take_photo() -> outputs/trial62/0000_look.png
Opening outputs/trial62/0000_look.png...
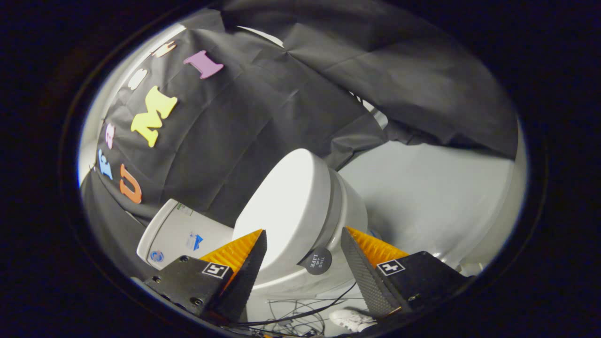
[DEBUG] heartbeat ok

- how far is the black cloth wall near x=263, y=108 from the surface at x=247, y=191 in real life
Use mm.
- 664 mm
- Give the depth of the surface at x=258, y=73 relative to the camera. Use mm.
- 680 mm
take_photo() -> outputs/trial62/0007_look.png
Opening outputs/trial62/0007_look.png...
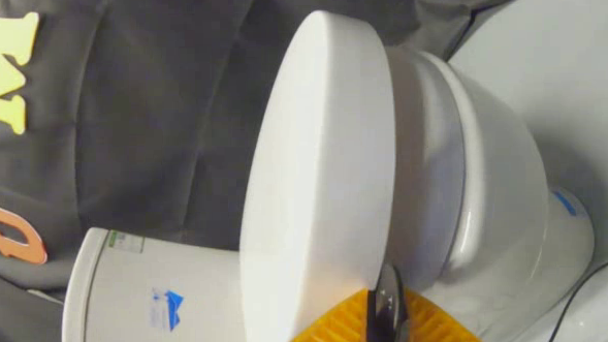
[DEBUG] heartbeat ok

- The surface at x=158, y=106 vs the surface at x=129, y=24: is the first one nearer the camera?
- No
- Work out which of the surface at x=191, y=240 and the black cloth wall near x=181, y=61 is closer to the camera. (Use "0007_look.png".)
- The black cloth wall near x=181, y=61
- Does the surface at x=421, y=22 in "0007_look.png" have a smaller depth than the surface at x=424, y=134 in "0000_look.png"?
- No
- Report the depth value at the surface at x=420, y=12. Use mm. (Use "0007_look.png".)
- 804 mm
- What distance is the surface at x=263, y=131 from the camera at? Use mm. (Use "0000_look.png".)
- 891 mm
